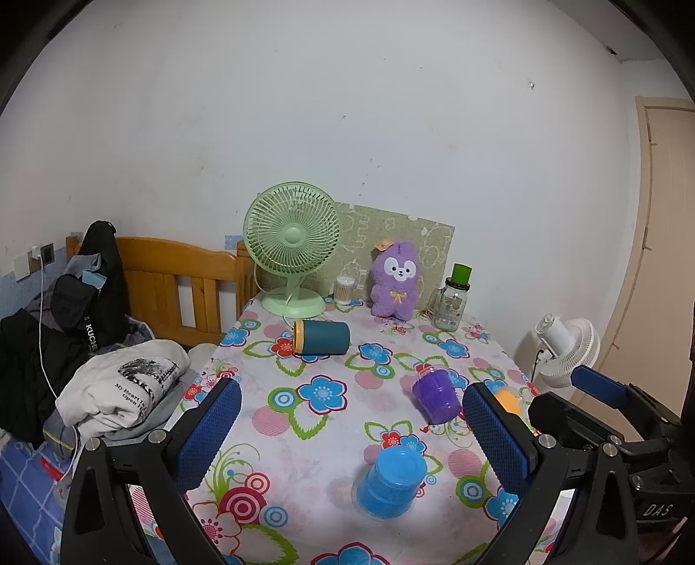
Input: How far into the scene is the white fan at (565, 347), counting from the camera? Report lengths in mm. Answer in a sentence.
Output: The estimated depth of the white fan at (565, 347) from the camera is 717 mm.
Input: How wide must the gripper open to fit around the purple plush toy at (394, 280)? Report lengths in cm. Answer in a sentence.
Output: The purple plush toy at (394, 280) is approximately 13 cm in width.
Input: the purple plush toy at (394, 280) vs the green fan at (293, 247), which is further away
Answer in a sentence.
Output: Between the purple plush toy at (394, 280) and the green fan at (293, 247), the object deeper in the scene is the purple plush toy.
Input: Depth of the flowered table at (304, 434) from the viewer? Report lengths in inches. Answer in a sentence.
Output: The depth of the flowered table at (304, 434) is 13 in.
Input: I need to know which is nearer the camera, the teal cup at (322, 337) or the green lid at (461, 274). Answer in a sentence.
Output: Comparing how far the teal cup at (322, 337) and the green lid at (461, 274) are from the camera, the nearer is the teal cup.
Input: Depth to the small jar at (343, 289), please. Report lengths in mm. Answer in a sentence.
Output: The camera sees the small jar at (343, 289) at a depth of 773 mm.
